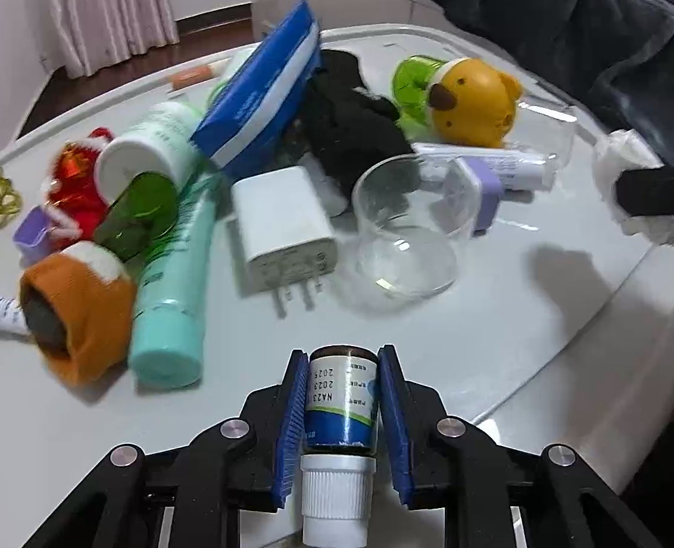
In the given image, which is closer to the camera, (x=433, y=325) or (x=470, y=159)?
(x=433, y=325)

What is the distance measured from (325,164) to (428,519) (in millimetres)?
167

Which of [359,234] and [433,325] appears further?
[359,234]

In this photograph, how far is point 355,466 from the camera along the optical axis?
0.096 meters

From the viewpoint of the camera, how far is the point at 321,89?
183 millimetres

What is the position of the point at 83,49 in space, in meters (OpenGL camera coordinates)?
(-1.191, 1.042, -1.155)

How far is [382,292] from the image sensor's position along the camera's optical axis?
0.157 metres

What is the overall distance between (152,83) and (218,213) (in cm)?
21.3

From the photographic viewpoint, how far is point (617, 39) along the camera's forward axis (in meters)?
0.217

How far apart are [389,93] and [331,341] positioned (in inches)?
8.42

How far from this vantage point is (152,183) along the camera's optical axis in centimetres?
14.4

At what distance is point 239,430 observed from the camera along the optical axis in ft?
0.252

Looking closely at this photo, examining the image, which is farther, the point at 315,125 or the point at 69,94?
the point at 69,94

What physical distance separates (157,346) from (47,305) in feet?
0.160

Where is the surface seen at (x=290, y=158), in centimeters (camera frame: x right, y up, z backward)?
(-2.5, 6.1, -18.6)

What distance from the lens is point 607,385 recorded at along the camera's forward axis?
4.94 inches

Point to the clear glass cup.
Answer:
[405, 229]

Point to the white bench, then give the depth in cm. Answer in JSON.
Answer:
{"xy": [551, 315], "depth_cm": 14.8}

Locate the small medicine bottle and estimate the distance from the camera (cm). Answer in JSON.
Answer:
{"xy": [340, 416], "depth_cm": 10.1}

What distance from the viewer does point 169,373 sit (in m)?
0.119

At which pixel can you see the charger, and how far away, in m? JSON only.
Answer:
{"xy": [286, 232], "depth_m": 0.149}
